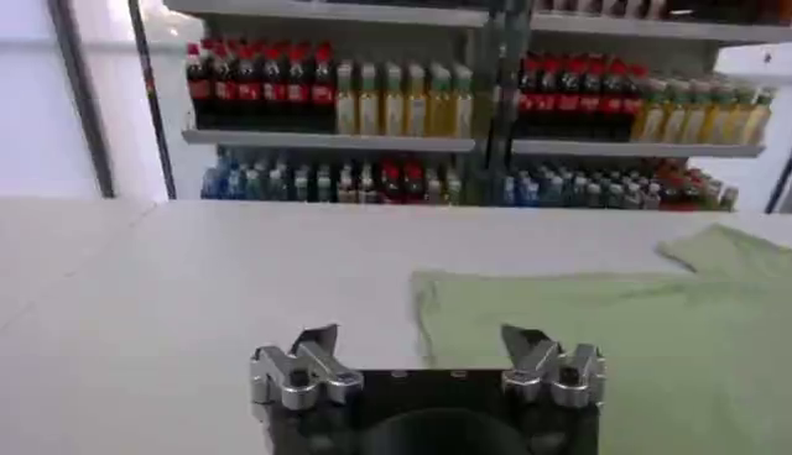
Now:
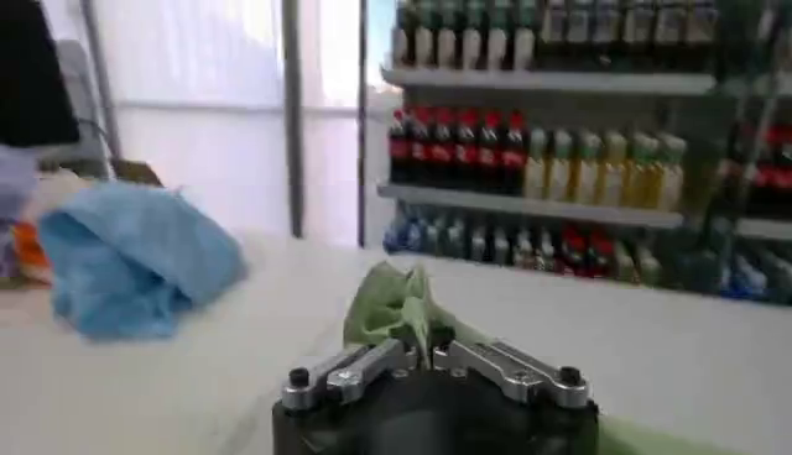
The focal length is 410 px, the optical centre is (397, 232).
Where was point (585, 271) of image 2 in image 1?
[403, 199]
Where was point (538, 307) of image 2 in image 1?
[301, 234]
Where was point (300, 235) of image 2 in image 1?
[111, 195]
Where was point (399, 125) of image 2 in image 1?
[196, 61]
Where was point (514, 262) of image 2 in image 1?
[337, 198]
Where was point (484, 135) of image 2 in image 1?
[290, 70]
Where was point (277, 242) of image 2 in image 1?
[12, 204]
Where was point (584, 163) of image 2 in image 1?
[390, 96]
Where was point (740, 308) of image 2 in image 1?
[474, 212]
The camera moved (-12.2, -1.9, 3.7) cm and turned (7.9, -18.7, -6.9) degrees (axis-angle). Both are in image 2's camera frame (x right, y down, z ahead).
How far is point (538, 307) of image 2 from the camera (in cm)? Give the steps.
Match in image 1: (301, 234)
Lens distortion: small
With the camera's turn undone = (301, 234) rotated by (-7.9, 18.7, 6.9) degrees = (433, 287)
Parallax in x = 433 - 538 = -105 px
Pixels from centre = 433 - 397 = 36 px
Depth = (focal length * move right - pixels from centre * move ahead) / parallax = (410 * (-12.2) - 36 * 3.7) / (-105) = (-5002 - 133.2) / (-105) = -5135.2 / (-105) = 48.9 cm
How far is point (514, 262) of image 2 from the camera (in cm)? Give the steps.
Match in image 1: (337, 198)
Lens distortion: small
With the camera's turn undone = (337, 198) rotated by (-7.9, 18.7, 6.9) degrees = (473, 256)
Parallax in x = 473 - 514 = -41 px
Pixels from centre = 473 - 397 = 76 px
Depth = (focal length * move right - pixels from centre * move ahead) / parallax = (410 * (-12.2) - 76 * 3.7) / (-41) = (-5002 - 281.2) / (-41) = -5283.2 / (-41) = 128.9 cm
